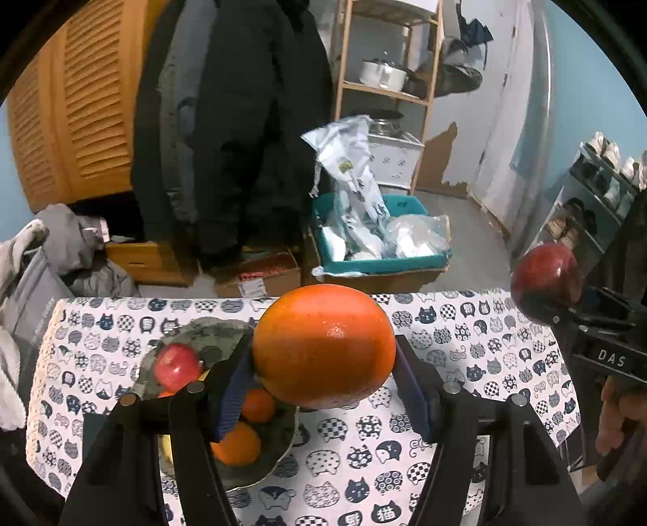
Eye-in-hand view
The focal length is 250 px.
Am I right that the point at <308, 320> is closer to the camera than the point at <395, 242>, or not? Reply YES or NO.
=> YES
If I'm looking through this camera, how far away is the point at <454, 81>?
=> 21.8 inches
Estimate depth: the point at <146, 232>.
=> 21.1 inches
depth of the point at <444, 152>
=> 57.3 inches
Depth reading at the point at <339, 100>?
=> 22.9 inches
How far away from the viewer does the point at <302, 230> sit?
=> 30.3 inches
